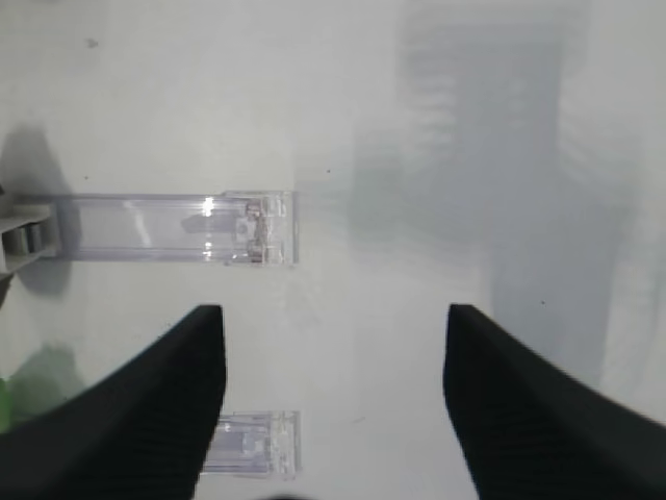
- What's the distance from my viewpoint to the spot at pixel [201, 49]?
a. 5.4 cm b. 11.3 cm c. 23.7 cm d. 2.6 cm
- c.
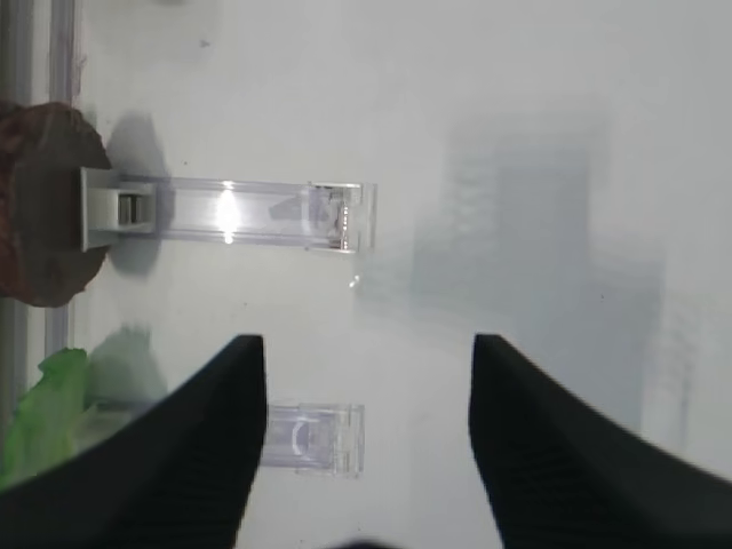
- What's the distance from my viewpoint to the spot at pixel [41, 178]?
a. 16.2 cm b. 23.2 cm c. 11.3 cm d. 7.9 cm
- b.
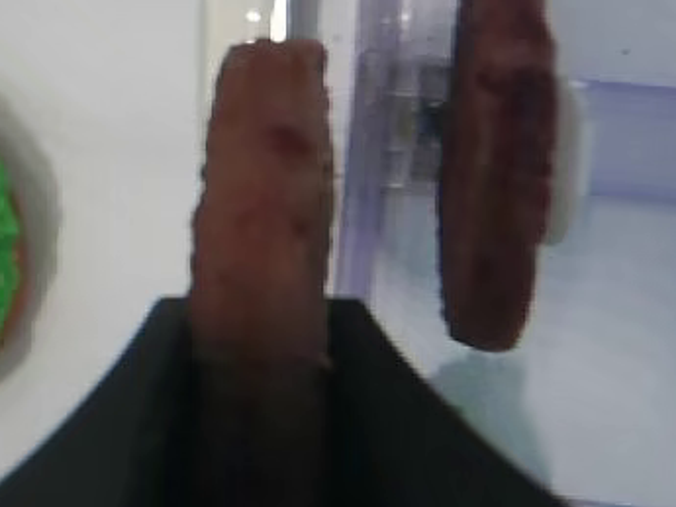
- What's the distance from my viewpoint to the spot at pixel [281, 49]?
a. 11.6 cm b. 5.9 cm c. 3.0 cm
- a.
